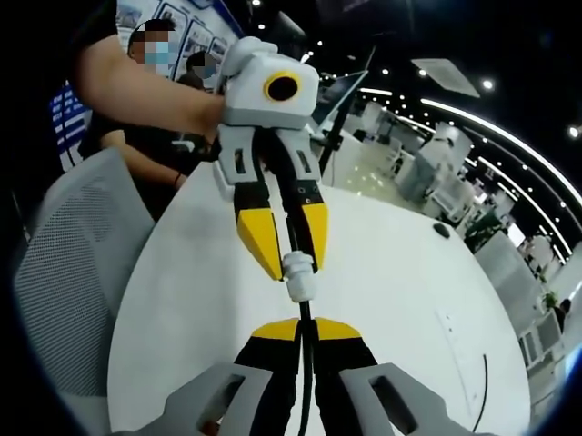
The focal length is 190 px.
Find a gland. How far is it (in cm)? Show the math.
Location: (298, 273)
Opposite edges: (293, 251), (304, 301)
Apparent size = sqrt((304 - 293)^2 + (301 - 251)^2) = 51 px
Actual size ≈ 3.2 cm
Depth = focal length * actual size / apparent size = 190 * 3.2 / 51 = 11.9 cm
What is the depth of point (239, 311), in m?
0.225
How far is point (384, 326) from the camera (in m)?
0.268
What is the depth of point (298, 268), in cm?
11.4
